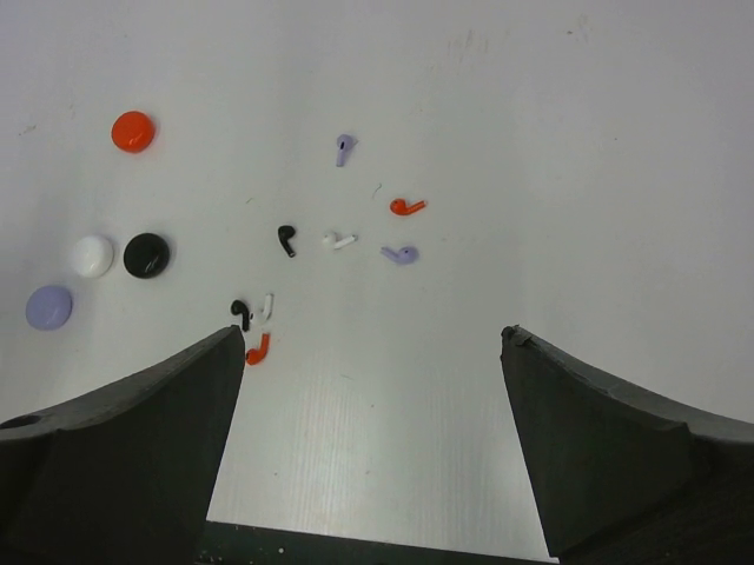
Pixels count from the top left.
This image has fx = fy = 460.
(1) On the horizontal interval spanning the centers of the black stemmed earbud at pixel [239, 308] and the lavender earbud at pixel [404, 256], which end, right or left, is the black stemmed earbud at pixel [239, 308] at?
Solution: left
(2) If the camera image were accidentally flipped horizontally once, which side of the gripper would the black stemmed earbud at pixel [239, 308] be on, right or left?
Solution: right
